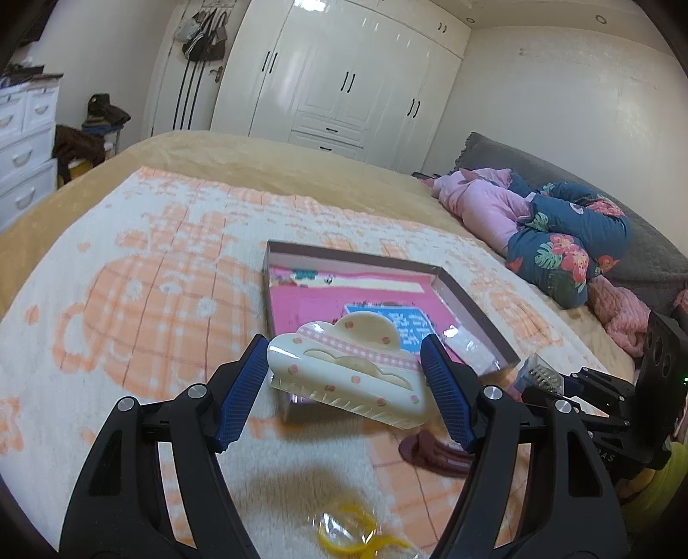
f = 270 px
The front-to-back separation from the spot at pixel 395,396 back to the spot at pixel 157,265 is 16.7 cm.
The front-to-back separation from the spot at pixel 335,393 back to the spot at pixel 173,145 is 70.1 cm.
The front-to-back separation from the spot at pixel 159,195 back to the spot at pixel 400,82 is 182.6 cm.
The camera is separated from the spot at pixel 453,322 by 38.5 cm.
